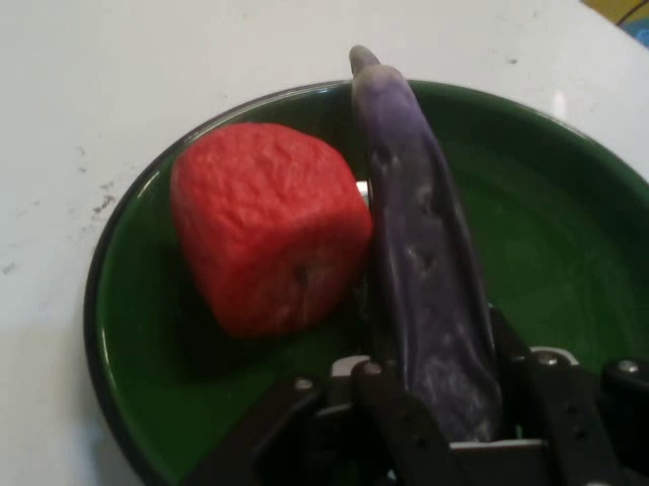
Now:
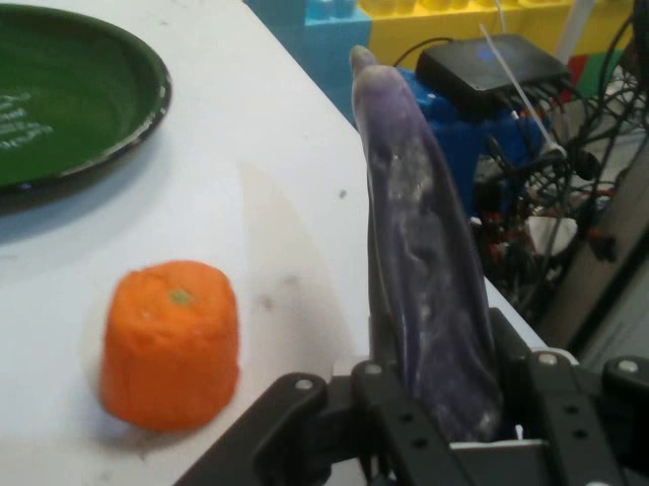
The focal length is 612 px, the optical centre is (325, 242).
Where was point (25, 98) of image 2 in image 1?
hidden
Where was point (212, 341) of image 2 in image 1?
out of view
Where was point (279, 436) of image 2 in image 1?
on the gripper
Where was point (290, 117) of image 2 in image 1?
out of view
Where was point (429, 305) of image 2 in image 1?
moved
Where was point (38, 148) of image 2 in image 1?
hidden
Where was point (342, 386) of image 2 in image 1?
on the gripper
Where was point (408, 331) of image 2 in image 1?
moved
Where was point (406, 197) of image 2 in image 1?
moved
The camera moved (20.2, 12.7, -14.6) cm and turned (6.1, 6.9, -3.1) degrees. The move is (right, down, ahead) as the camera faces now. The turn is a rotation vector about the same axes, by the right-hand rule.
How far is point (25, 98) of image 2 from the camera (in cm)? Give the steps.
In image 1: hidden, so can't triangulate
Estimated depth ≈ 40.5 cm
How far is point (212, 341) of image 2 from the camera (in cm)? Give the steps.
In image 1: out of view, so can't triangulate
Estimated depth ≈ 23.9 cm
